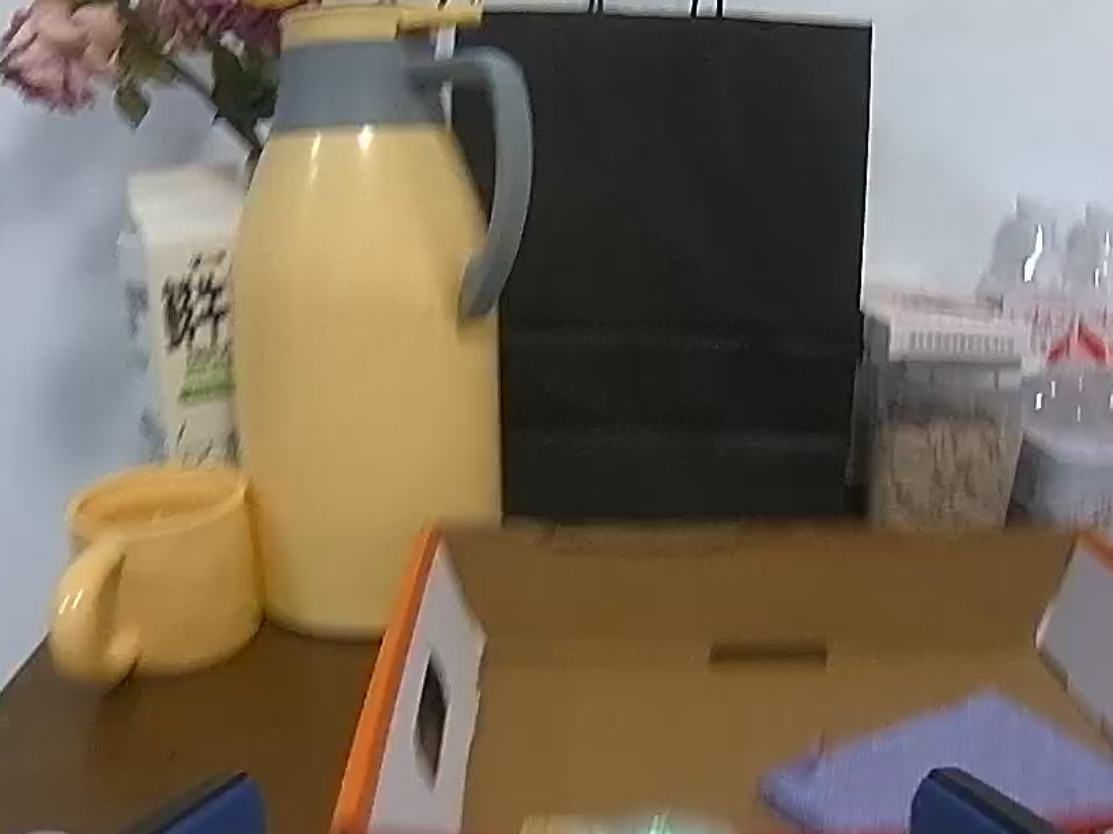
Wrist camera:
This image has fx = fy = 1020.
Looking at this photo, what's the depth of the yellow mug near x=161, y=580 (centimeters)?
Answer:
Depth: 44.9cm.
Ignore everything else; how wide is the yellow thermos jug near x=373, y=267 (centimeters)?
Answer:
Around 12.8cm across.
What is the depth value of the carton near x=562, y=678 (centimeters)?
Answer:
Its depth is about 47.0cm.
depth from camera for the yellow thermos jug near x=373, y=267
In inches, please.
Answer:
Looks like 17.7in.
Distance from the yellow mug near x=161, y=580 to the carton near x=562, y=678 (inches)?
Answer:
About 7.7in apart.
